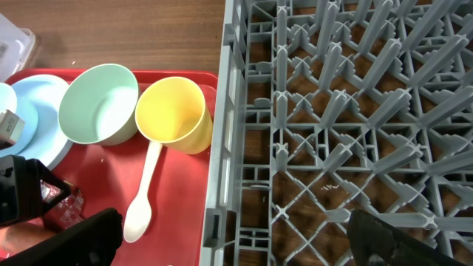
(1) need to line the fingers up with the grey pegged dishwasher rack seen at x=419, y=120, which way, left or right?
Solution: Right
(2) Find: distance between gripper tips and the red tray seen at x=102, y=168. Give it in centimeters.
Solution: Approximately 30.3 centimeters
(3) What distance along the pointing axis separates the jaws from the grey pegged dishwasher rack? Give it in centimeters.
Solution: Approximately 17.5 centimeters
